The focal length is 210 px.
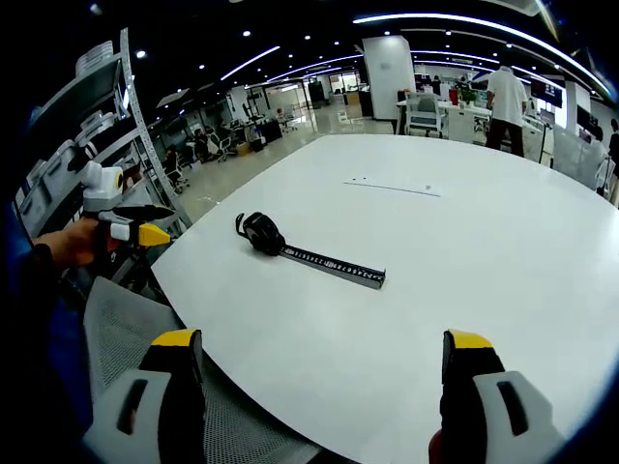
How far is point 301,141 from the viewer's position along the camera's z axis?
4.430 m

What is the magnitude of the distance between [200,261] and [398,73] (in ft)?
20.669

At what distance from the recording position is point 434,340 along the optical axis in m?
0.226

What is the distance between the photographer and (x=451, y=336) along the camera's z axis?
82 mm

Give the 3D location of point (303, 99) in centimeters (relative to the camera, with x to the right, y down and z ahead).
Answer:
(-45.0, -449.1, 560.2)

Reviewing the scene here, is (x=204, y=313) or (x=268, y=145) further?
(x=268, y=145)

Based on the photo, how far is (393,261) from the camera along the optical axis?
352 millimetres

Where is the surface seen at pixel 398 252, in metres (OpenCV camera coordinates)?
(0.153, 0.030, 0.363)

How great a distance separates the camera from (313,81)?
519.6 cm

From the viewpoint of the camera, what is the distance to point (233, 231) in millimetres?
551

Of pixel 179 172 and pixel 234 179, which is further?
pixel 179 172

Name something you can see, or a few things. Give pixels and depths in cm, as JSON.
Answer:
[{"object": "tape measure", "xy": [262, 233], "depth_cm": 40.6}]

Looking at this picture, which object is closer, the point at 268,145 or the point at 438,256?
the point at 438,256

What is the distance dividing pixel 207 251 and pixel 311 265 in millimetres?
315

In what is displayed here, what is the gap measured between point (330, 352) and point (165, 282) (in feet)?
1.577

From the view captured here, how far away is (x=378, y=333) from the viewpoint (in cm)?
26.0

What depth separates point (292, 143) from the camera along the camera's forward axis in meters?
4.432

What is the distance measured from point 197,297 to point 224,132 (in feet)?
19.251
